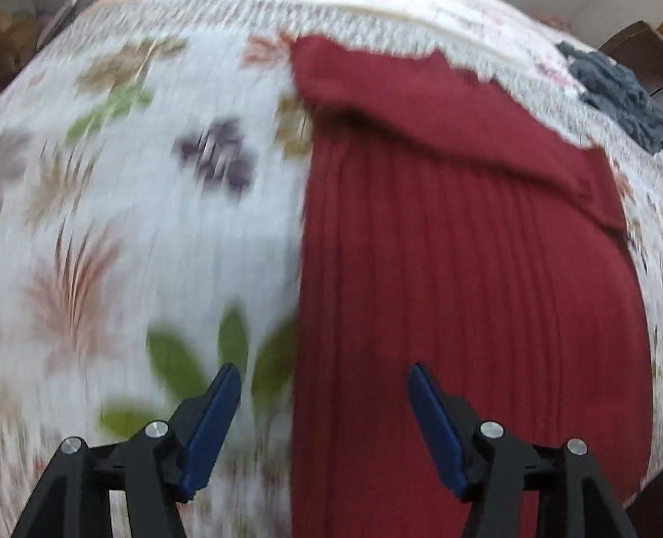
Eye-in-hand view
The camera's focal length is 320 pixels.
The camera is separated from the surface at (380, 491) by 134 mm.
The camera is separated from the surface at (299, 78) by 259 mm.
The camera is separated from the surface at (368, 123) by 245 mm.
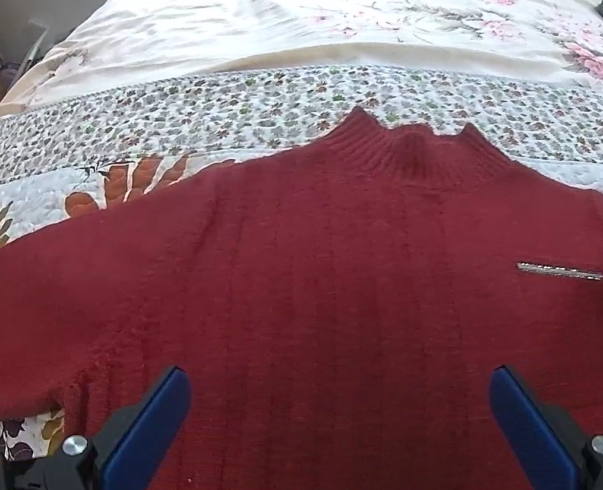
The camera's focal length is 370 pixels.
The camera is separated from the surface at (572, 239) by 229 mm.
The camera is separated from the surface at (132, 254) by 242 mm.
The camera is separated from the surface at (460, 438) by 158 mm.
